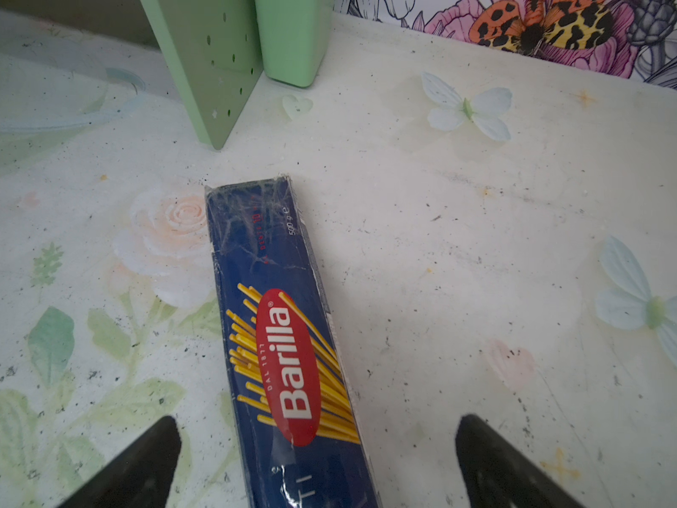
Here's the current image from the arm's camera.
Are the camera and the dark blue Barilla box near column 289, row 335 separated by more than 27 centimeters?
no
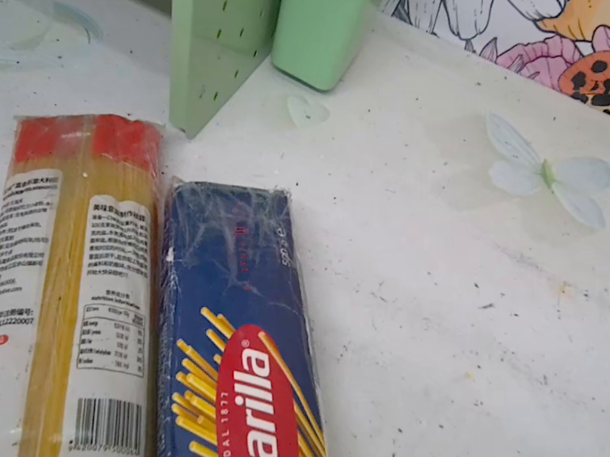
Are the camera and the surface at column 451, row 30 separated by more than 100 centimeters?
no
